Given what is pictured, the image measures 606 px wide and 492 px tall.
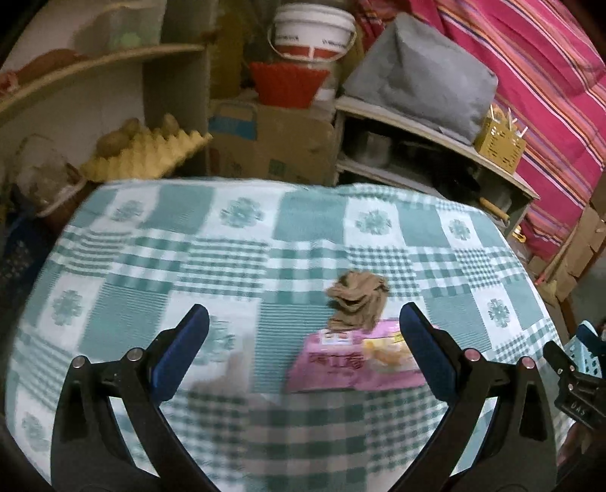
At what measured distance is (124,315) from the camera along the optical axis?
14.7 cm

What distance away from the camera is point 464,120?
1.715ft

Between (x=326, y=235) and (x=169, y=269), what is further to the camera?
(x=326, y=235)

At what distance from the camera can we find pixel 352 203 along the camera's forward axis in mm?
288

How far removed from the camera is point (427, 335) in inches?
3.10

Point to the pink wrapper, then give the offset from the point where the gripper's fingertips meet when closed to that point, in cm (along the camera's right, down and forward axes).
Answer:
[341, 363], offset (2.7, 5.2, 1.7)

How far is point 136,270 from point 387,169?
2.533 feet

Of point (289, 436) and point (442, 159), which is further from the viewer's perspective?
point (442, 159)

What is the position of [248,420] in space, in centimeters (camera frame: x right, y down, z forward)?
(-3.5, 11.6, 11.5)

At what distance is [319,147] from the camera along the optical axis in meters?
0.52

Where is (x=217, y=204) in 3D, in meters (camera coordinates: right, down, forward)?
(-0.099, -0.043, 0.259)

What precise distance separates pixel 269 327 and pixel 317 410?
0.239 feet

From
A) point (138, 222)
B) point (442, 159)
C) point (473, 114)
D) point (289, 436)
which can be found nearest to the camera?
point (289, 436)

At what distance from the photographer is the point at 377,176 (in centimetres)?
70.9

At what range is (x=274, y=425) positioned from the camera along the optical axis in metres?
0.12

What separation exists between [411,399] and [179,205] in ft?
1.00

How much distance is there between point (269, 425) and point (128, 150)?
64.6 cm

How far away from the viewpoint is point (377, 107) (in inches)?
25.42
